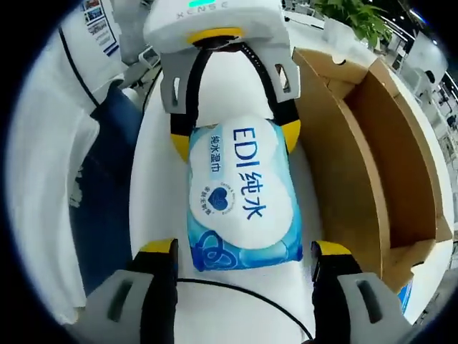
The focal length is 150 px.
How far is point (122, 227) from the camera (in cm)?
14.7
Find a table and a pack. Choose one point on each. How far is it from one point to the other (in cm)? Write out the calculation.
Table: pixel (164, 201), depth: about 16.9 cm
Pack: pixel (243, 194), depth: about 10.4 cm
Gap in the image plane: about 9.6 cm
Depth gap = 16.9 - 10.4 = 6.5 cm
Straight-line distance = sqrt(gap in the image plane^2 + depth gap^2) = sqrt(9.6^2 + 6.5^2) = 11.6 cm
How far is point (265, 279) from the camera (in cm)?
13.2
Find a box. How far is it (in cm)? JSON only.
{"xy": [358, 165], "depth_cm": 8.4}
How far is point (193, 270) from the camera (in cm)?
13.8
